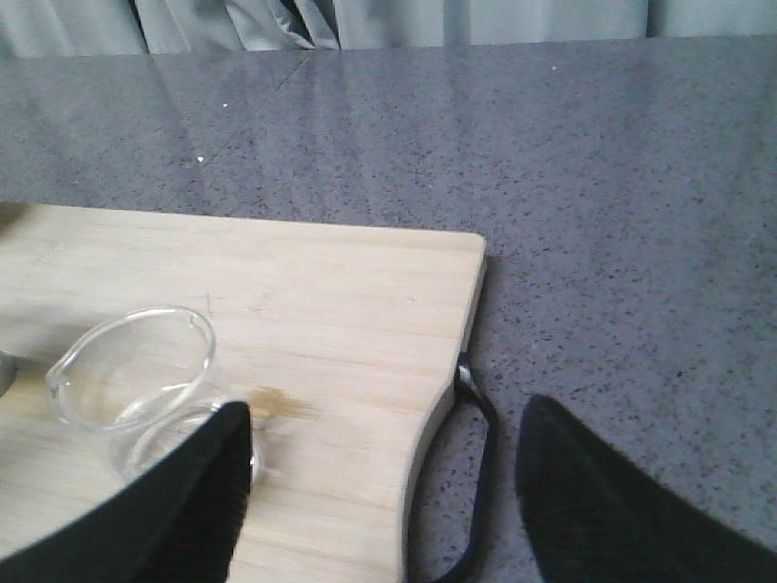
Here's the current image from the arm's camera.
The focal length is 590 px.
how far do the fingers have to go forward to get to the black strap near (468, 391)
I need it in mm.
109 millimeters
side-to-side offset of the black strap near (468, 391) from fingertips
I need it in mm.
31 millimeters to the right
